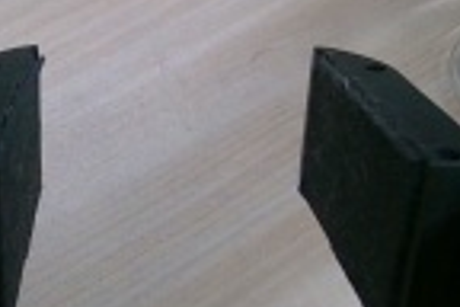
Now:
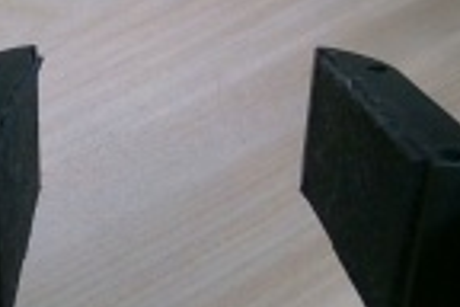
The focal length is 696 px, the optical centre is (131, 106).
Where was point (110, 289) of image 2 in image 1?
[43, 296]
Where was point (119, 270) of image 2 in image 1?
[54, 275]
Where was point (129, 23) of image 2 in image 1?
[66, 6]
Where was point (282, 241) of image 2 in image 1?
[231, 236]
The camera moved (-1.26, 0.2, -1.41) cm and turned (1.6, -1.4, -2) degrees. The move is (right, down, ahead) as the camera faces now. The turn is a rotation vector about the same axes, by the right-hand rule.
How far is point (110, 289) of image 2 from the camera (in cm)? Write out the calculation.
Same point in image 1: (43, 296)
Lens distortion: small
Without the rotation = (43, 296) rotated by (-1.6, 1.4, 2) degrees = (53, 314)
Shift in x = 53 - 110 = -57 px
Pixels from centre = 53 - 131 = -78 px
Depth = (focal length × move right - pixels from centre × move ahead) / shift = (696 × (-1.26) - (-78) × (-1.41)) / (-57) = (-876.96 - 109.98) / (-57) = -986.94 / (-57) = 17.3 cm
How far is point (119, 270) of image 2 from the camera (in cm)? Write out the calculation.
Same point in image 1: (54, 275)
Lens distortion: small
Without the rotation = (54, 275) rotated by (-1.6, 1.4, 2) degrees = (64, 293)
Shift in x = 64 - 119 = -55 px
Pixels from centre = 64 - 131 = -67 px
Depth = (focal length × move right - pixels from centre × move ahead) / shift = (696 × (-1.26) - (-67) × (-1.41)) / (-55) = (-876.96 - 94.47) / (-55) = -971.43 / (-55) = 17.7 cm
